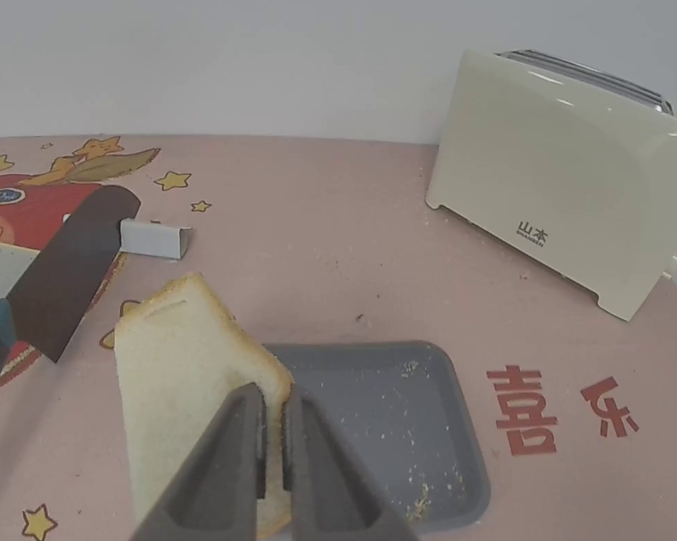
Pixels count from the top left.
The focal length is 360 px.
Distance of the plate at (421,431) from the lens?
8 inches.
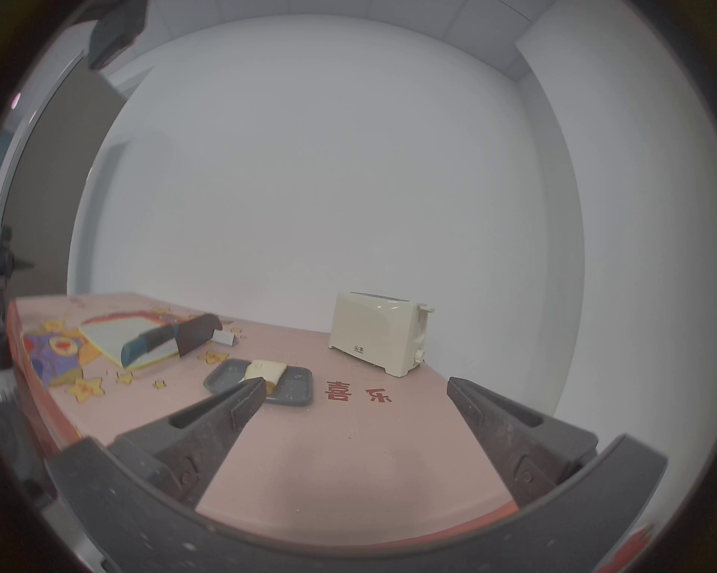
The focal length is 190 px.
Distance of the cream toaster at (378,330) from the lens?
16 inches.
